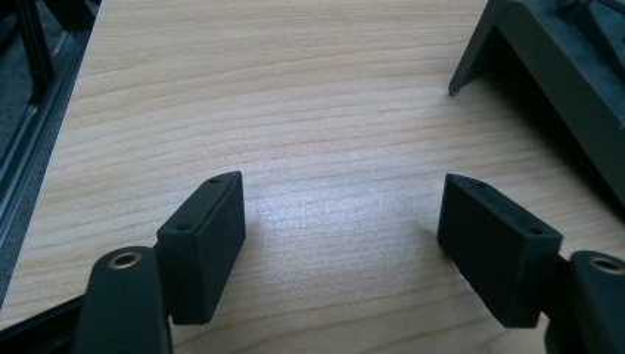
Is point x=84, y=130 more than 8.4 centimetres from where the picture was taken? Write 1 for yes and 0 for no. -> 1
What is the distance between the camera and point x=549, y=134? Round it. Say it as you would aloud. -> Thirteen centimetres
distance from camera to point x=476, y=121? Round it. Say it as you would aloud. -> Fourteen centimetres
